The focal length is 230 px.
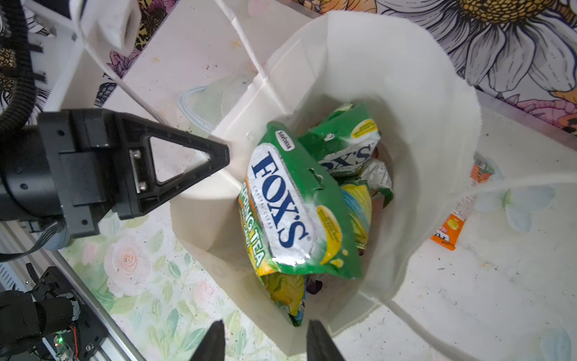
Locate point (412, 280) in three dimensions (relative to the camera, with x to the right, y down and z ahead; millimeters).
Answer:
(195, 150, 382)

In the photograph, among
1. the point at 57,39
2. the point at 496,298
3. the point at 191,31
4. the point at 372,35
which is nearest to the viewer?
the point at 57,39

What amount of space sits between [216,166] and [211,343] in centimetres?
13.2

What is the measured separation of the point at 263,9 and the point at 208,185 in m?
0.493

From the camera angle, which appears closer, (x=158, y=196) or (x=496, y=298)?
(x=158, y=196)

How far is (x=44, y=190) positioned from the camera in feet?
0.408

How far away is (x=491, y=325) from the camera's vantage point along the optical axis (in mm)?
359

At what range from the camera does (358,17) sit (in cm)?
18.8

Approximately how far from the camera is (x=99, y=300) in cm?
41.8

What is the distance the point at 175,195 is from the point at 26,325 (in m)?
0.401

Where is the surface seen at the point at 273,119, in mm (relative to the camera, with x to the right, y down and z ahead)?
(-14, -50, 213)

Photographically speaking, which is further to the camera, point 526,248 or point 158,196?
point 526,248

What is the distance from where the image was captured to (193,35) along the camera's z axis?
547 mm

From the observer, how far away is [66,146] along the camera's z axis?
112mm

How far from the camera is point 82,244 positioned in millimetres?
450

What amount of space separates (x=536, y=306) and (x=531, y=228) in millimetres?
105

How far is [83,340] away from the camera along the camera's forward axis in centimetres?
39.0
